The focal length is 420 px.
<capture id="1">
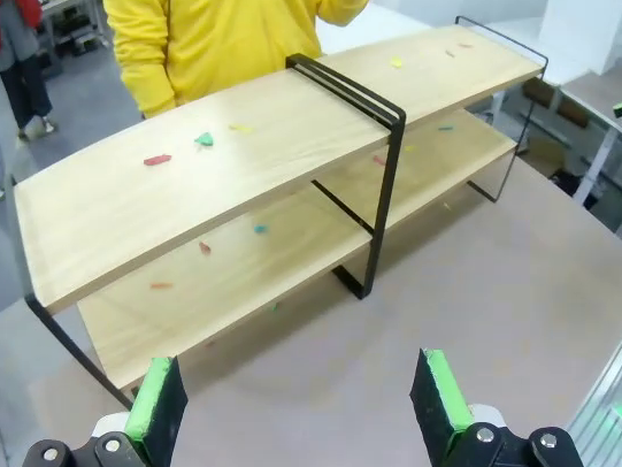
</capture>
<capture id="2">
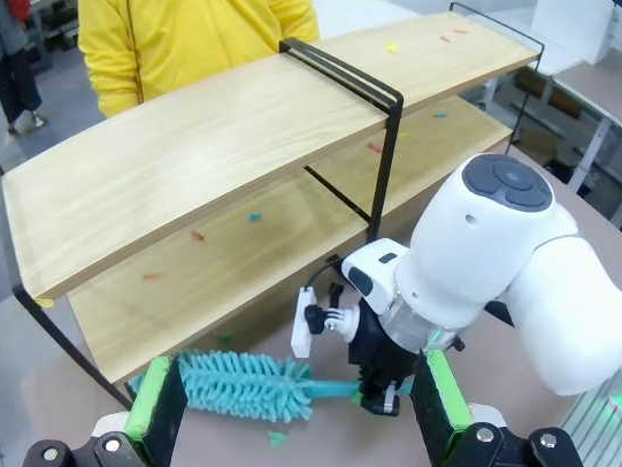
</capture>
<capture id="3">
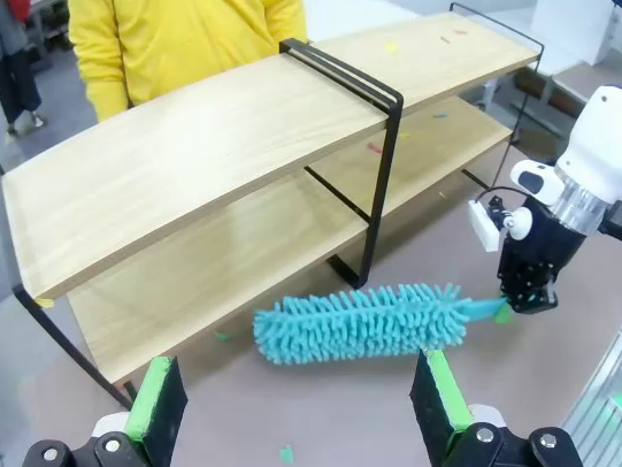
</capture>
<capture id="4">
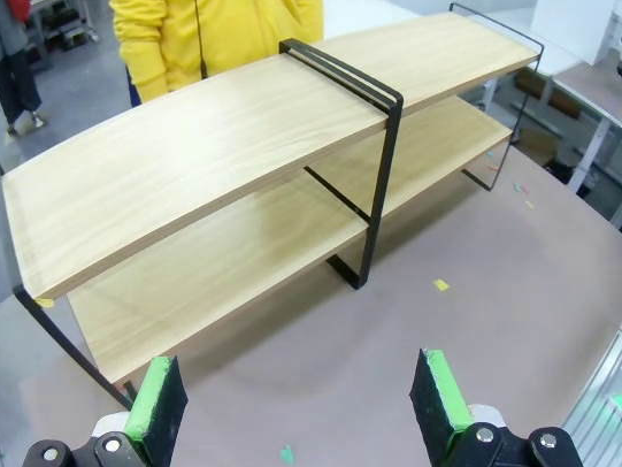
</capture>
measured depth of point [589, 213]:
33 in
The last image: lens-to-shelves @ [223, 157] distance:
16 in
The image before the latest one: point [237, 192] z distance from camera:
15 in
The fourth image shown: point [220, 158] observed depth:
16 in
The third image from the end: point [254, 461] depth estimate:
20 in
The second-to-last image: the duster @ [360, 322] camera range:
20 in
